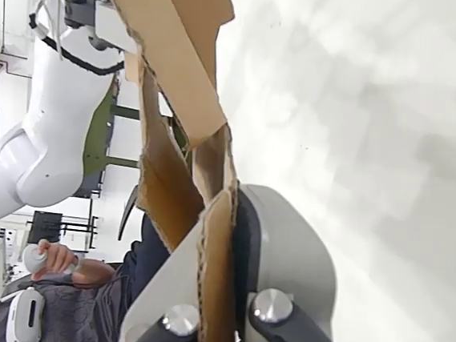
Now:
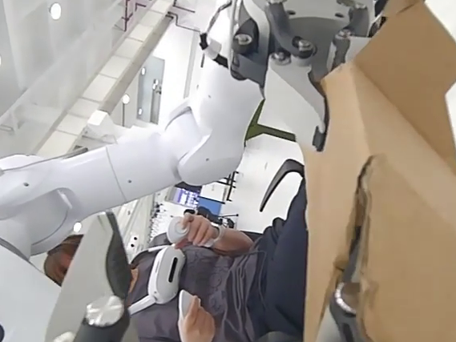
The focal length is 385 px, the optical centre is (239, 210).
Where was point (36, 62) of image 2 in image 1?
out of view
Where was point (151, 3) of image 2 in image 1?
out of view
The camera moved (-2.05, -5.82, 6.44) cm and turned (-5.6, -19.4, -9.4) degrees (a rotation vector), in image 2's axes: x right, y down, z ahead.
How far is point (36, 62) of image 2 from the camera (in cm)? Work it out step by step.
Match in image 1: out of view, so can't triangulate
Depth ≈ 548.4 cm
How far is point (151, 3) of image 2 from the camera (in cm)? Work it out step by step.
Match in image 1: out of view, so can't triangulate
Depth ≈ 671.8 cm
